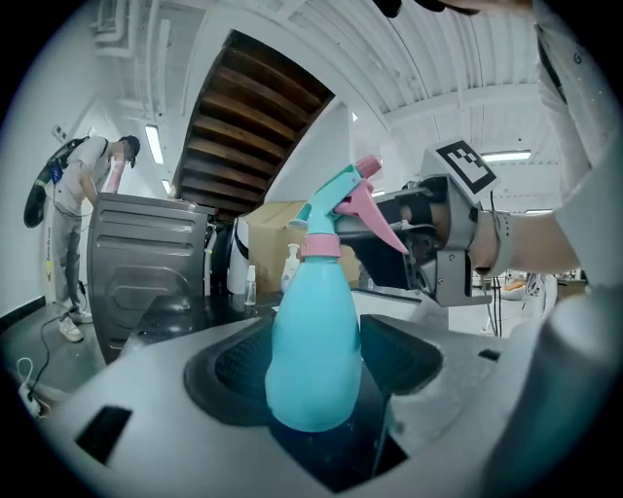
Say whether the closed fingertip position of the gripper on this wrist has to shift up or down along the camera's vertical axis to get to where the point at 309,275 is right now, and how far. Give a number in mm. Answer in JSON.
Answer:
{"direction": "up", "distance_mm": 31}

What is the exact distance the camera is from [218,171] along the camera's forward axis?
1.572 meters

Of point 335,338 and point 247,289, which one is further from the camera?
point 247,289

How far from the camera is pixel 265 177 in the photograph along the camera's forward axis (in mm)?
1977

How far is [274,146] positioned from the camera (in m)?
1.616

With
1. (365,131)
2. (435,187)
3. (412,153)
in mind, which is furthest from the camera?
(412,153)

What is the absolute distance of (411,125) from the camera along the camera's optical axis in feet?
4.970

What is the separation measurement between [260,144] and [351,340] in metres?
2.018

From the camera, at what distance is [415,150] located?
78.51 inches

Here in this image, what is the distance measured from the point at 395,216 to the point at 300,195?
1.672 meters

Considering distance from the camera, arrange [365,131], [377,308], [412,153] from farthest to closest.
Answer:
[412,153]
[365,131]
[377,308]

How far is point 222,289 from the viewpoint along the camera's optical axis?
4.975ft

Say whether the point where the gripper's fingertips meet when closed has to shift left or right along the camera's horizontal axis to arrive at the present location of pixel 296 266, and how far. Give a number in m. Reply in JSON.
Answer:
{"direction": "left", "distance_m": 0.064}

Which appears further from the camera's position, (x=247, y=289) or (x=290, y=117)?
(x=290, y=117)

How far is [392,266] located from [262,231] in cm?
62.0

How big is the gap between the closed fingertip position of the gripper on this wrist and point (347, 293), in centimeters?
2.5

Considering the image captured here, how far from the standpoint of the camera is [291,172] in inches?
71.89

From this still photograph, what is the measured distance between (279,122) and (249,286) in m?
1.932

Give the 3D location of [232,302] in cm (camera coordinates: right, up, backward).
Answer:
(-21.7, -15.0, -34.9)

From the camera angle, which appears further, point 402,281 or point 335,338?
point 402,281

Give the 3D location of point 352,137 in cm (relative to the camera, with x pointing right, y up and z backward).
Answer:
(38.8, 108.6, -123.4)

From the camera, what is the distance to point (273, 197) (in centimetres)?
214.0

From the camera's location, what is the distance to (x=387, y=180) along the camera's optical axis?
1749mm

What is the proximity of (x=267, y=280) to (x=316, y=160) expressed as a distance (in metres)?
1.418

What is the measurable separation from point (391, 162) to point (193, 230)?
224.5cm

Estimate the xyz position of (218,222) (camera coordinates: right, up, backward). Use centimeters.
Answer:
(-142.3, 37.1, -196.2)

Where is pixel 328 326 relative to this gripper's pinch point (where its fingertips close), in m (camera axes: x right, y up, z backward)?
(0.003, -0.005, 0.010)
